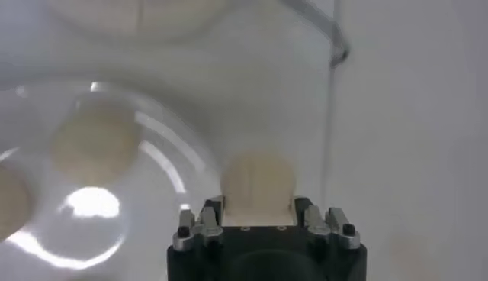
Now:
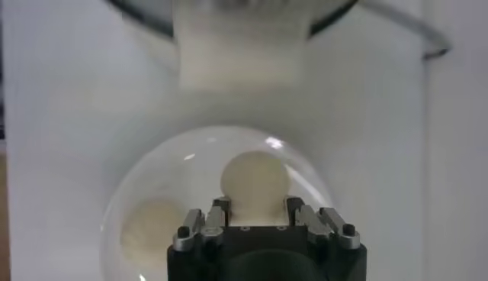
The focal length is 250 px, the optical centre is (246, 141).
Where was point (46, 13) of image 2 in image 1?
out of view
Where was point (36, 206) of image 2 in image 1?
out of view
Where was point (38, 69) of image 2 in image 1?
out of view
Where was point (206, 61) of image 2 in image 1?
out of view
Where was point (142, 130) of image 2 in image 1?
out of view
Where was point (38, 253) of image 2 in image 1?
out of view
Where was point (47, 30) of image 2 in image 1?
out of view
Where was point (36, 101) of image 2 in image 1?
out of view
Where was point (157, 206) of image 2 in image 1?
out of view
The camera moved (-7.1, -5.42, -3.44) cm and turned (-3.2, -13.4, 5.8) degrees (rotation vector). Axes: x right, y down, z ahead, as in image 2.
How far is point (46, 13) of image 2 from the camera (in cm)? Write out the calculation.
Match in image 1: out of view, so can't triangulate
Depth ≈ 31.0 cm
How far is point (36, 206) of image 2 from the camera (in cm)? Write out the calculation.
Match in image 1: out of view, so can't triangulate
Depth ≈ 31.0 cm
